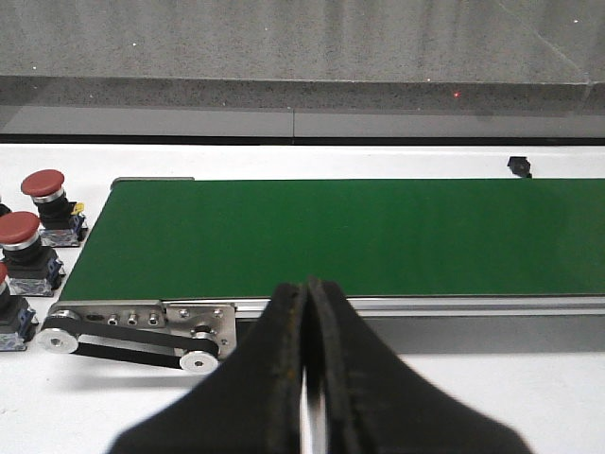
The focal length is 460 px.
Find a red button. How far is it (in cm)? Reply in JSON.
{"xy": [43, 183], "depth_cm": 43.4}
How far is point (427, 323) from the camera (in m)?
0.411
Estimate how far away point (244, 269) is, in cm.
36.5
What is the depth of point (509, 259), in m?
0.377
